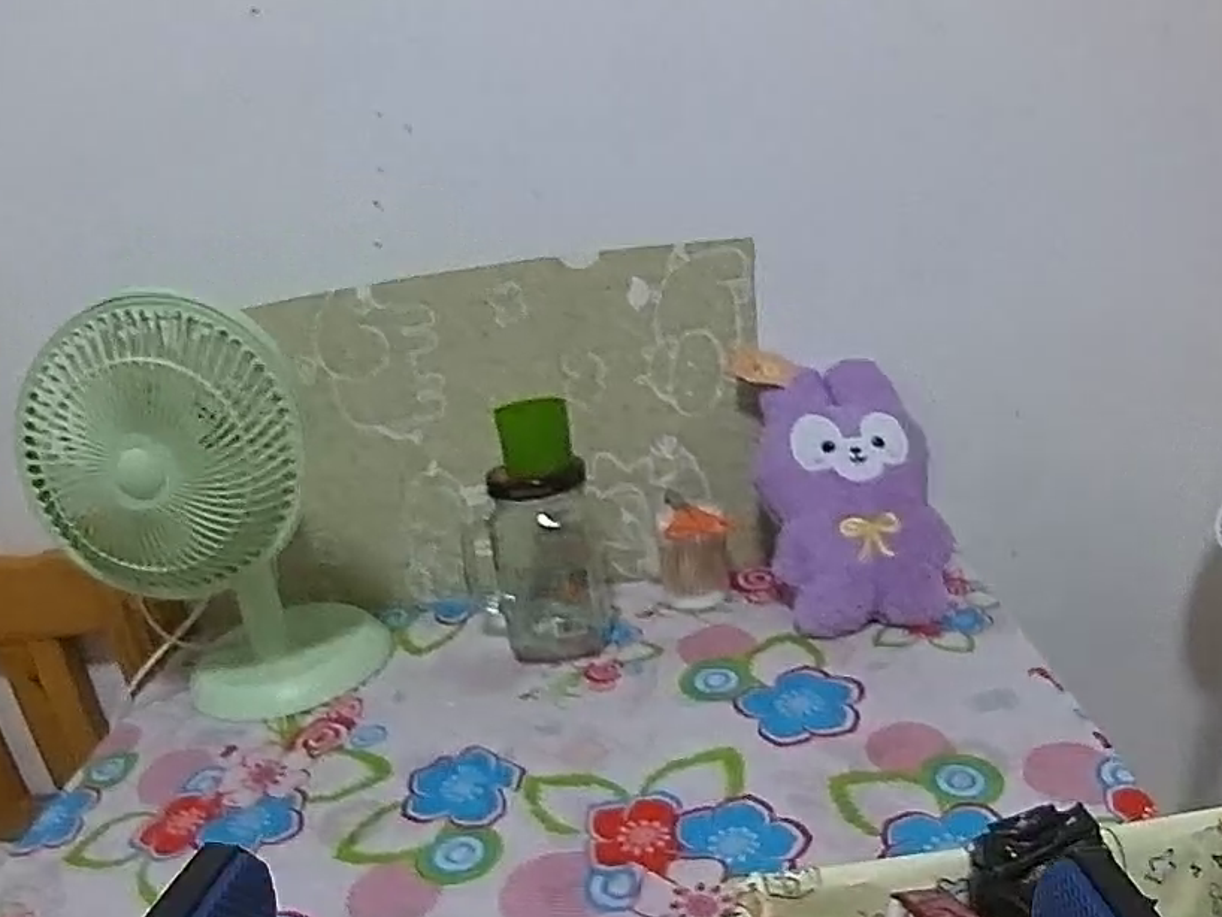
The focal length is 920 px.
Given the green desk fan seen at <156, 421> and the green lid seen at <529, 427>, return the one farther from the camera. -> the green lid
Could you tell me the width of the purple plush bunny seen at <862, 548>? Use centimeters. A rough figure will do. -> 12 cm
How far from the camera would you say the purple plush bunny seen at <862, 548> is? Use centimeters. A rough figure will do. -> 65 cm
Report the point-to-point distance between the green lid seen at <529, 427> and the purple plush bunny seen at <862, 548>. Use centimeters. A rough figure will do. -> 25 cm
